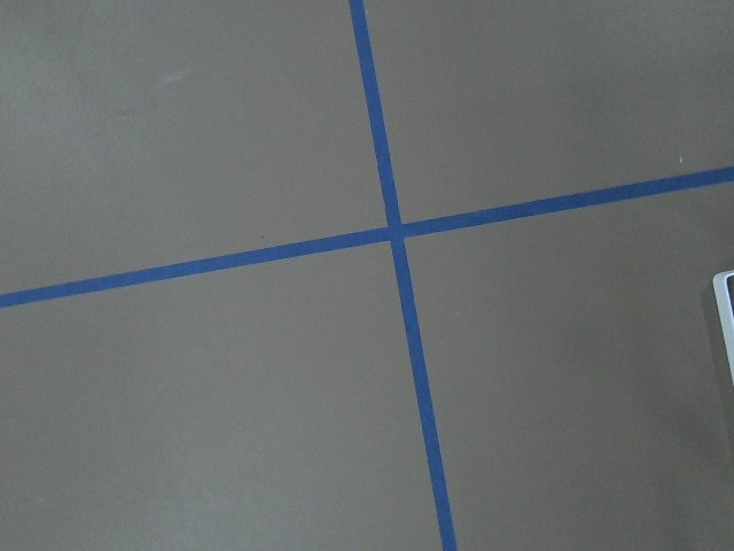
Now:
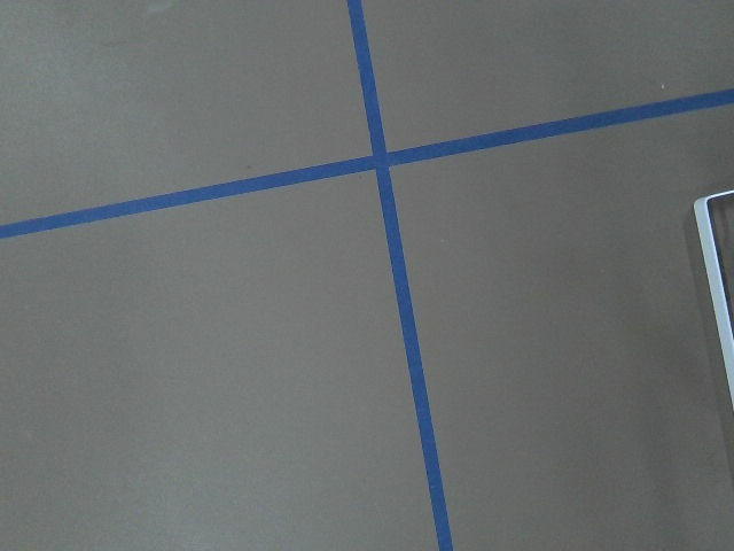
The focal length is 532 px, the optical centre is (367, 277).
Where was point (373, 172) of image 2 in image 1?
[388, 244]
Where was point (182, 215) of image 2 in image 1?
[196, 284]
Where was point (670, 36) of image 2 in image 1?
[688, 109]
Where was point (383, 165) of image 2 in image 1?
[398, 237]
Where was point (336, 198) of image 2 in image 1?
[351, 269]
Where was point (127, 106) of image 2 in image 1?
[140, 174]
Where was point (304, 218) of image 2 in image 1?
[318, 289]
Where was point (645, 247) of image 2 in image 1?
[663, 322]
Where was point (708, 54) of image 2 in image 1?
[726, 128]
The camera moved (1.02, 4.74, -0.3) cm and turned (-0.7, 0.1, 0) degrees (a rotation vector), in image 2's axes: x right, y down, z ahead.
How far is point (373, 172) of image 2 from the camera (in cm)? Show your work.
In image 1: (388, 244)
Lens distortion: small
Without the rotation = (388, 244) rotated by (0.7, -0.1, 0) degrees = (387, 237)
Shift in y = 237 − 172 = 65 px
Pixels from centre = 237 − 277 = -40 px
Depth = (focal length × move down − pixels from centre × move ahead) / shift = (532 × 4.74 − (-40) × (-0.3)) / 65 = (2521.68 − 12) / 65 = 2509.68 / 65 = 38.6 cm
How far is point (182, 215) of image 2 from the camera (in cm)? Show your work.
In image 1: (196, 284)
Lens distortion: small
Without the rotation = (196, 284) rotated by (0.7, -0.1, 0) degrees = (195, 278)
Shift in y = 278 − 215 = 63 px
Pixels from centre = 278 − 277 = 1 px
Depth = (focal length × move down − pixels from centre × move ahead) / shift = (532 × 4.74 − 1 × (-0.3)) / 63 = (2521.68 − (-0.3)) / 63 = 2521.98 / 63 = 40.0 cm
